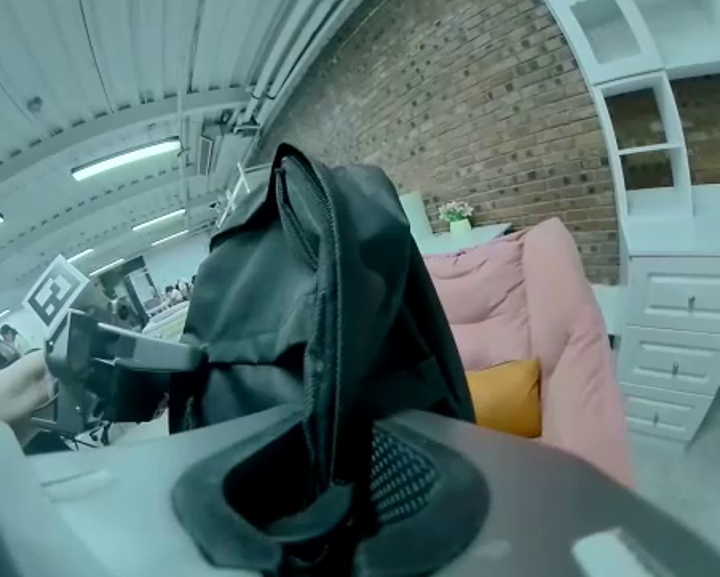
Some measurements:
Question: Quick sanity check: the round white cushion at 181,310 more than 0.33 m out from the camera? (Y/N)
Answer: can't see any round white cushion

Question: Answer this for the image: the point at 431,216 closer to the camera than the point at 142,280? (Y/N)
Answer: Y

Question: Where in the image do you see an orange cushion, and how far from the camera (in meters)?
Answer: 508,397, 0.48 m

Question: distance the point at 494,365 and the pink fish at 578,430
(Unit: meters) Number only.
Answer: no pink fish in view

